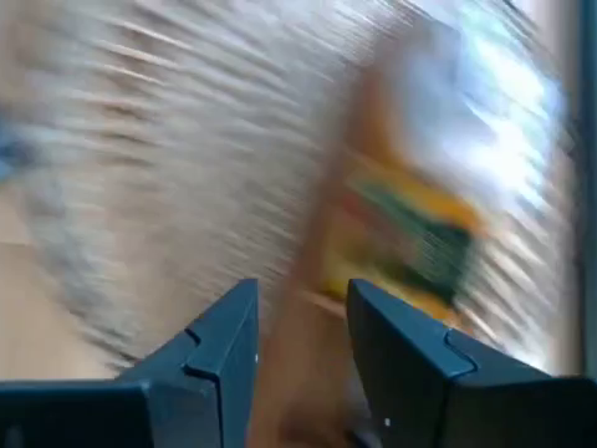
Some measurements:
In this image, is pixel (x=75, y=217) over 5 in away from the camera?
Yep.

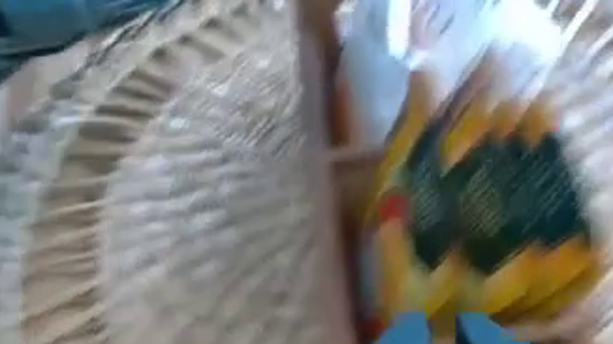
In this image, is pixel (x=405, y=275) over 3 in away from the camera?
Yep.

